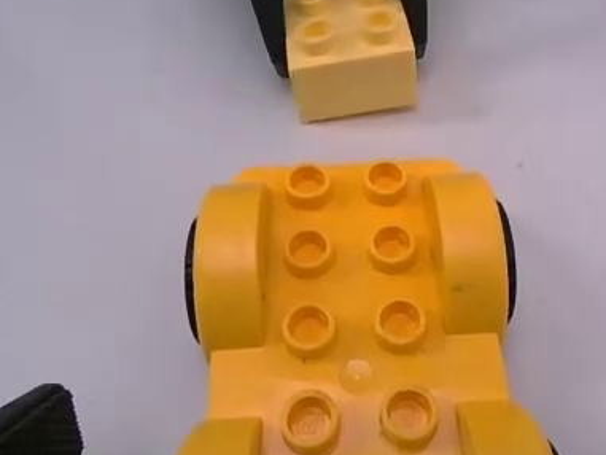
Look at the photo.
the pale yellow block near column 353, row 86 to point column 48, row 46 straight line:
10.4 cm
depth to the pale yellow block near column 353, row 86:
16.0 cm
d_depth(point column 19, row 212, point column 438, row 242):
5.4 cm
